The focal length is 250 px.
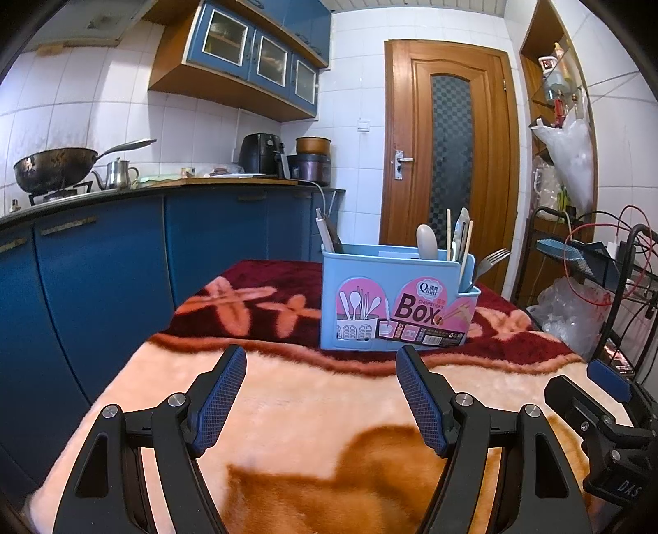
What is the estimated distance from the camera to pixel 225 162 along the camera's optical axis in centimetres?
127.3

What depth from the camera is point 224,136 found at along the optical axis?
1210mm

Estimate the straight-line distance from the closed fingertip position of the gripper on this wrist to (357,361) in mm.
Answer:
131

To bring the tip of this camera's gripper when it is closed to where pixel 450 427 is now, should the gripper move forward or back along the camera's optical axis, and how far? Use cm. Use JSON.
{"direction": "back", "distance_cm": 6.8}

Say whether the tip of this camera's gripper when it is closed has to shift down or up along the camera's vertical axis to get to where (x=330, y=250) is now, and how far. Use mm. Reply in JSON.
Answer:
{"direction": "up", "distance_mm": 65}

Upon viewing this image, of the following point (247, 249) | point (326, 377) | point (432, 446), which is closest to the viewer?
point (432, 446)

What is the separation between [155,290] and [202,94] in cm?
105.2

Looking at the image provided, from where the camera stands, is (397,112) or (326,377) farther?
(397,112)

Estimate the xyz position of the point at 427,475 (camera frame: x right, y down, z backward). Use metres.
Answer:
(0.069, 0.130, -0.122)

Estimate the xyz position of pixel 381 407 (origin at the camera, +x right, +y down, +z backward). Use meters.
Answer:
(0.048, 0.104, -0.188)

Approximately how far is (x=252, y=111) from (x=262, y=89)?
36.5cm

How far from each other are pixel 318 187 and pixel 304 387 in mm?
1213

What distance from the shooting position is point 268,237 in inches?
40.56

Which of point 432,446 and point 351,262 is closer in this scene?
point 432,446

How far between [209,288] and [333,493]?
1.187 feet

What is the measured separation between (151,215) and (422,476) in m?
0.729

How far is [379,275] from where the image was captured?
243 mm

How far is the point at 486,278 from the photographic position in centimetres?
134.5

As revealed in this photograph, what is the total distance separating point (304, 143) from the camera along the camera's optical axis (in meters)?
1.394

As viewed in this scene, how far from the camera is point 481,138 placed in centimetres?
110.7

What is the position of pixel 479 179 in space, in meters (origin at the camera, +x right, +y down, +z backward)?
(0.911, -0.596, -1.200)

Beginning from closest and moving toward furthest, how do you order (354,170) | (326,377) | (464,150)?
(326,377), (464,150), (354,170)

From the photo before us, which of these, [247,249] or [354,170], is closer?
[247,249]

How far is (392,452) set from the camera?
145 mm

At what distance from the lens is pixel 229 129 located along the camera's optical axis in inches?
48.07

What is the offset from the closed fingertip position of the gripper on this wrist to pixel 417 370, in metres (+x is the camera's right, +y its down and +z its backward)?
(0.038, 0.001, 0.038)

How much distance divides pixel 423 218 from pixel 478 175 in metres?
0.446
